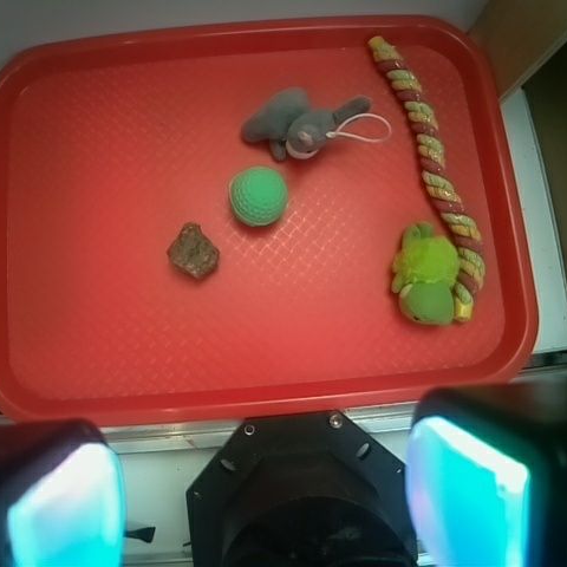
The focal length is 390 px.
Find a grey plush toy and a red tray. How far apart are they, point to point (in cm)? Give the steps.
Grey plush toy: at (295, 124), depth ≈ 26.8 cm
Red tray: at (111, 354), depth ≈ 28.8 cm
Offset in the image plane ≈ 21.2 cm
Depth offset = 28.8 - 26.8 = 2.0 cm
Straight-line distance = √(offset in the image plane² + depth offset²) = √(21.2² + 2.0²) = 21.3 cm
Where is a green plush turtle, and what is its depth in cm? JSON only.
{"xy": [425, 272], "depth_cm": 26.5}
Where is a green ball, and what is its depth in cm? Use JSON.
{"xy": [259, 195], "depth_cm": 26.3}
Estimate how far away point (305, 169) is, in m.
0.30
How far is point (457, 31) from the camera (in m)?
0.31
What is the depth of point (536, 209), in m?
0.31
